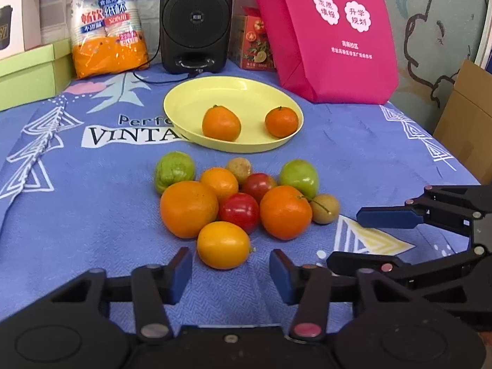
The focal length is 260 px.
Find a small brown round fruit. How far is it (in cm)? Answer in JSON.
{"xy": [326, 207], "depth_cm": 20.3}
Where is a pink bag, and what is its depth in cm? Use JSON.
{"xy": [324, 11], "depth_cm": 37.7}
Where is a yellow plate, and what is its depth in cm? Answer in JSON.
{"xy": [250, 99], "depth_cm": 38.5}
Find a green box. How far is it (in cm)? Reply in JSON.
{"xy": [36, 74], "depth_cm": 31.0}
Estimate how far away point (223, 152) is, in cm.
28.3
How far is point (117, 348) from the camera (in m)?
0.05
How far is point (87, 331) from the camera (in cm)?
5.2
